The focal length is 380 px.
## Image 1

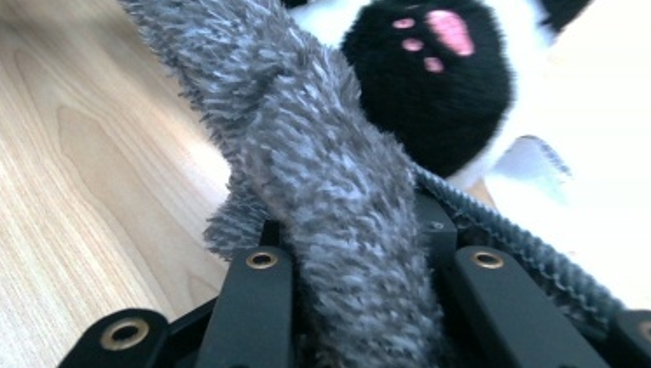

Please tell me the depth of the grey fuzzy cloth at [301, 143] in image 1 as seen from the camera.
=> About 83 millimeters.
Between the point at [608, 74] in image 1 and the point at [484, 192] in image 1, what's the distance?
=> ~155 millimeters
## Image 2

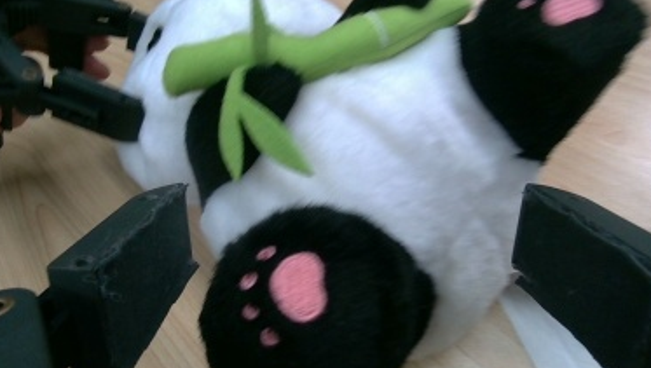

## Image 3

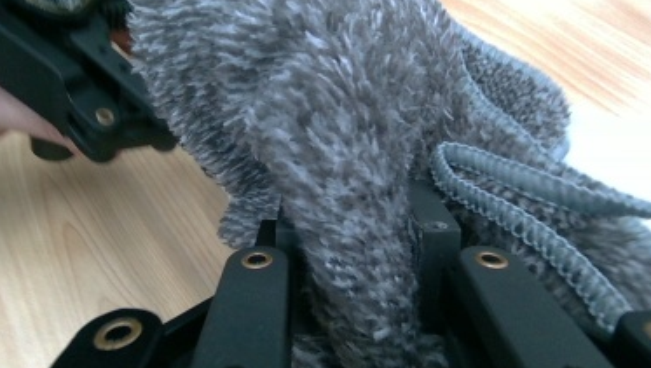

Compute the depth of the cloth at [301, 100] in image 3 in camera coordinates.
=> Roughly 78 millimeters.
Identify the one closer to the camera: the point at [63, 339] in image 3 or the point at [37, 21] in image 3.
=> It looks like the point at [37, 21] in image 3 is nearer.
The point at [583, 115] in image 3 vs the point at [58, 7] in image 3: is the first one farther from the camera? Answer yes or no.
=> yes
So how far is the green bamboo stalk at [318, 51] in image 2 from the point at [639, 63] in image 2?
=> Looks like 276 millimeters.
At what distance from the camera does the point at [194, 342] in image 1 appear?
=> 68 millimeters, roughly.
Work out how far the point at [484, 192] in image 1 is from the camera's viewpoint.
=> Looks like 205 millimeters.
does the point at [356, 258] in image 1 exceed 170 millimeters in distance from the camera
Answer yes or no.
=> no
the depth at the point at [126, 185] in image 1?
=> I'd say 186 millimeters.
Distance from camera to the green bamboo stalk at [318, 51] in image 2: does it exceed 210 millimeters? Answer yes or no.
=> no
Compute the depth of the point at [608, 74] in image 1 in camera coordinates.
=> It's 268 millimeters away.
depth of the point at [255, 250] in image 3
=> About 76 millimeters from the camera.
